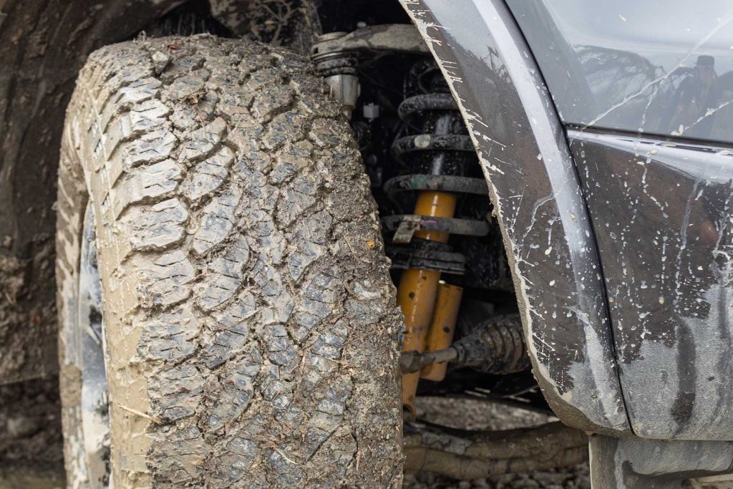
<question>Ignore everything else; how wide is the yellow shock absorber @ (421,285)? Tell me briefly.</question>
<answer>The estimated width of the yellow shock absorber @ (421,285) is 0.05 m.</answer>
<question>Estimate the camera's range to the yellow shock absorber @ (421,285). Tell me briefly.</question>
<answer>The estimated depth of the yellow shock absorber @ (421,285) from the camera is 1.45 m.</answer>
